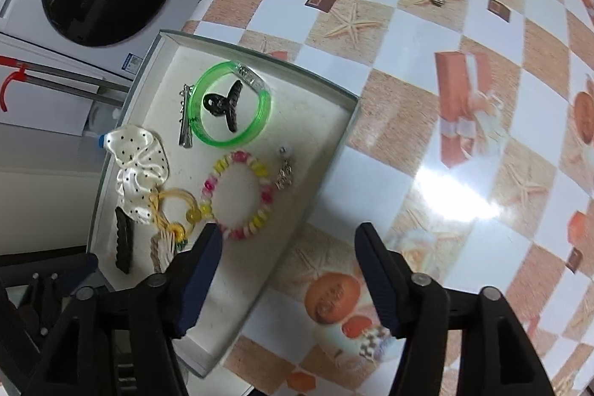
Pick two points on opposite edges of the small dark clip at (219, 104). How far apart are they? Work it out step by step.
True span ≈ 2.8 cm
Opposite edges: (202, 102), (236, 106)
Span in the image = sqrt((236 - 202)^2 + (106 - 102)^2) = 34 px
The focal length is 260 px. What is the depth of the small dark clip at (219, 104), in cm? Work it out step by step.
Distance from the camera = focal length * true span / span in the image = 260 * 2.8 / 34 = 21.4 cm
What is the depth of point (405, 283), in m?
0.073
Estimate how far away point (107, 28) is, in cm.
61.7
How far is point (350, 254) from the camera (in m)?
0.187
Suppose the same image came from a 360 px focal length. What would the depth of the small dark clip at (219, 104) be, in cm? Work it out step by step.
Distance from the camera = focal length * true span / span in the image = 360 * 2.8 / 34 = 29.6 cm
